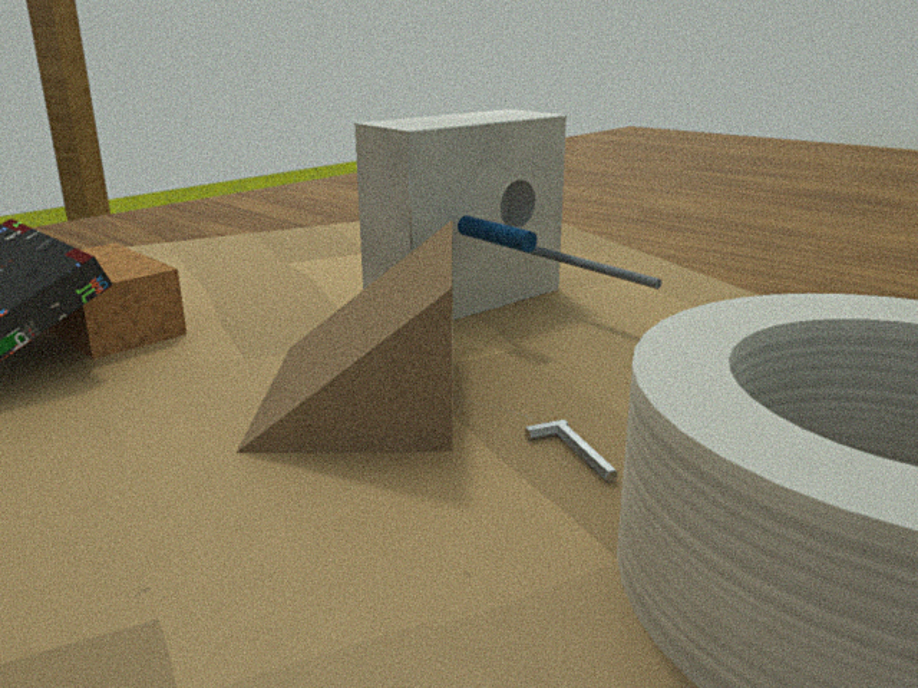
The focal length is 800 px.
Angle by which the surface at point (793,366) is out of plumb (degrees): 0°
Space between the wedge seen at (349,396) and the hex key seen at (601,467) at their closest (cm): 2.1 cm
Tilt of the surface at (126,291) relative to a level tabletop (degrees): 90°
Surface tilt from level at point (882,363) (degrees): 90°
